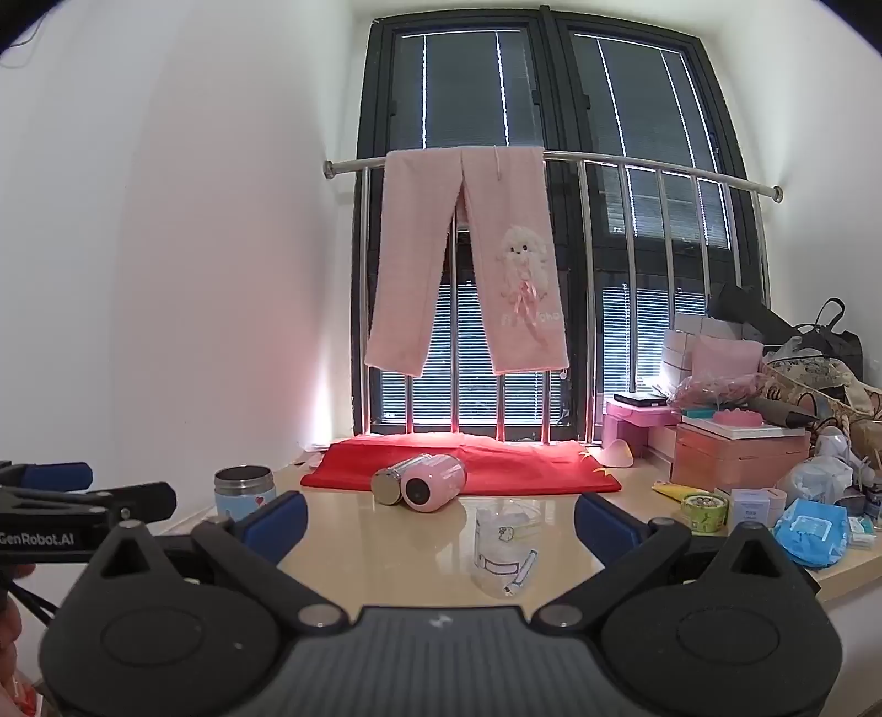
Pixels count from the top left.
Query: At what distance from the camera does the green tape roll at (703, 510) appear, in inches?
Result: 19.8 inches or so.
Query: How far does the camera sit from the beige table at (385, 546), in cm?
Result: Close to 53.4 centimetres.
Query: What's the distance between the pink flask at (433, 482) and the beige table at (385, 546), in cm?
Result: Roughly 14.7 centimetres in a straight line.
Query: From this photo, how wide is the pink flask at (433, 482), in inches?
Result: About 3.3 inches, judging by the image.
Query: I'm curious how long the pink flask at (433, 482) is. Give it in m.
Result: It measures roughly 0.118 metres.
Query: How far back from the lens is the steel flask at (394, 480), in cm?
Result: That's 68.9 centimetres.
